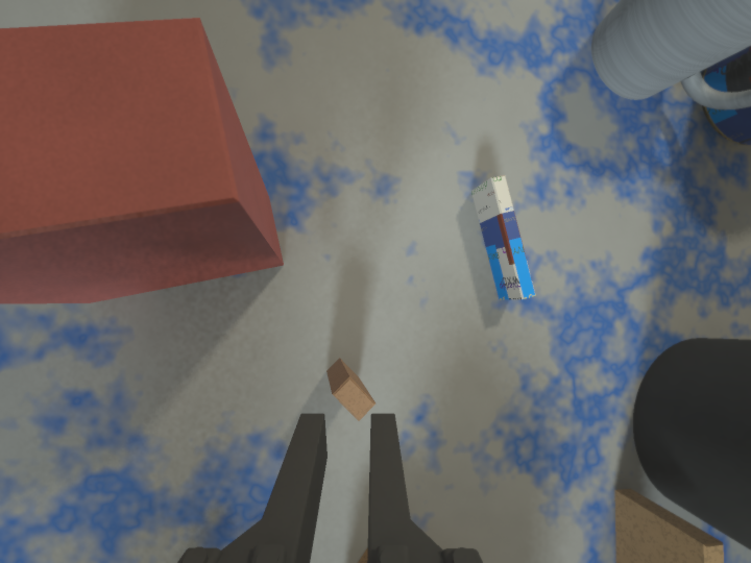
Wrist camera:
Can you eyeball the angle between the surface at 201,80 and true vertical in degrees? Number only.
90
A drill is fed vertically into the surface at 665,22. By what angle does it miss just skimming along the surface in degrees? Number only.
5
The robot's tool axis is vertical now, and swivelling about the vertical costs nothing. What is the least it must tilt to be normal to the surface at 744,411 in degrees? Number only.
88
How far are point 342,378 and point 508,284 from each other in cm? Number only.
11.4
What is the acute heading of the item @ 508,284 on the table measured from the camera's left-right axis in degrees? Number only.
76
